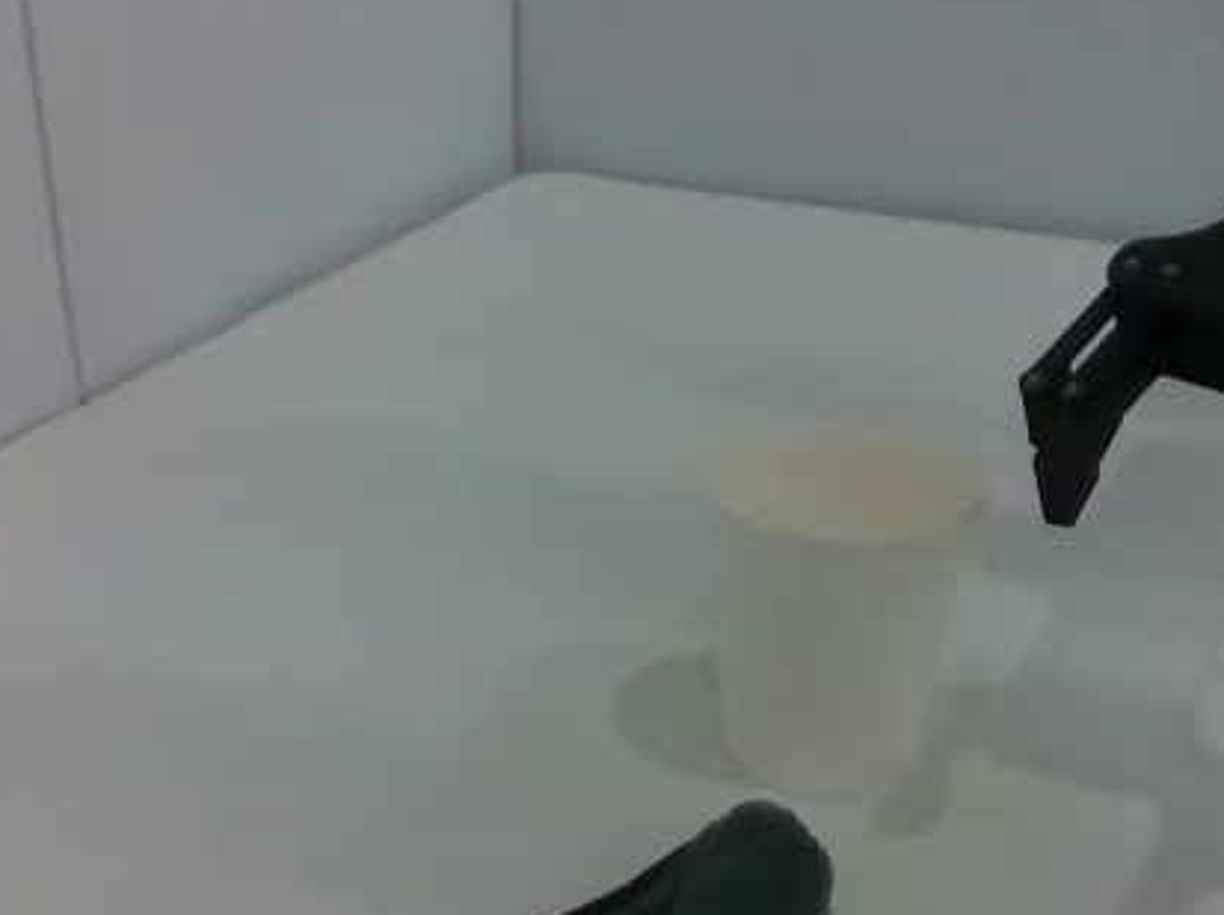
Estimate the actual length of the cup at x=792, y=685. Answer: 98 mm
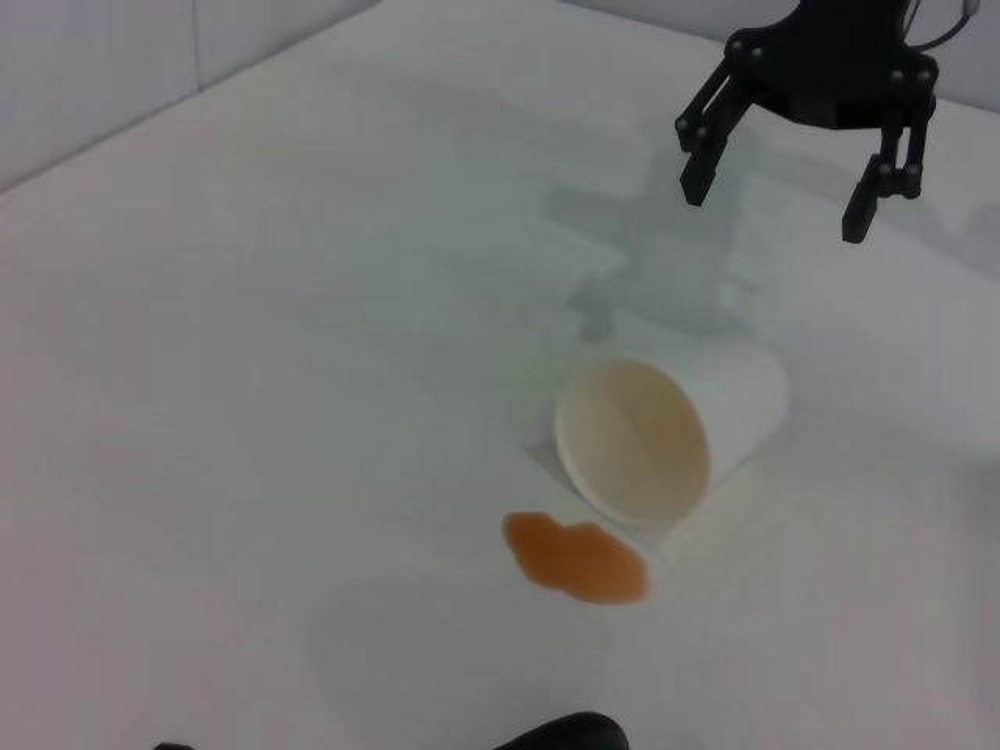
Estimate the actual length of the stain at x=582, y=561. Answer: 54 mm
